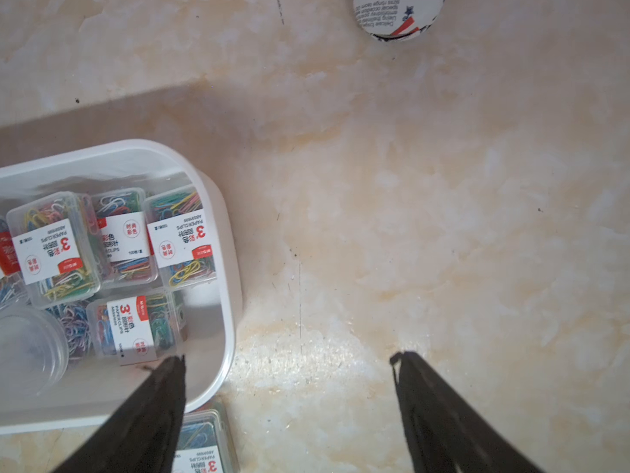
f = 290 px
Figure out whether the round tub seen at [26, 353] lies left or right of the hand.

With respect to the fingers, the round tub seen at [26, 353] is located on the left.

